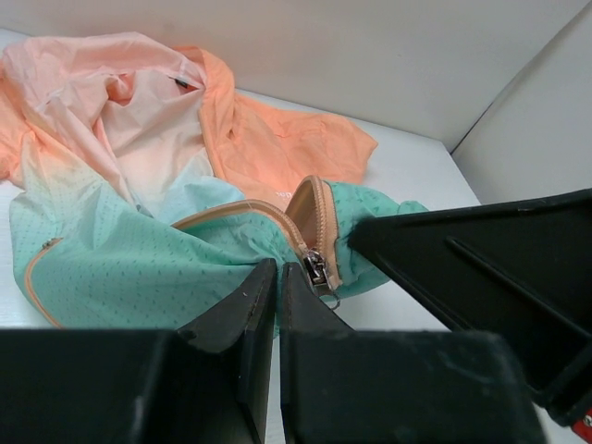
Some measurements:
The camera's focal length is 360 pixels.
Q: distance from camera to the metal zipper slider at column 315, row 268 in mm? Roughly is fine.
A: It's roughly 152 mm from the lens.
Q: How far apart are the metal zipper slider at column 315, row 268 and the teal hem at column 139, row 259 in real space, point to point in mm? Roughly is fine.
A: They're about 85 mm apart.
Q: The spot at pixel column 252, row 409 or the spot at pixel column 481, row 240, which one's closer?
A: The nearer one is the spot at pixel column 252, row 409.
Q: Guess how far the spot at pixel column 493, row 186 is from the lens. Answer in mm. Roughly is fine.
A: It's roughly 835 mm from the lens.
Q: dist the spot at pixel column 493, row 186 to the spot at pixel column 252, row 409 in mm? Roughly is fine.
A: That's roughly 913 mm.
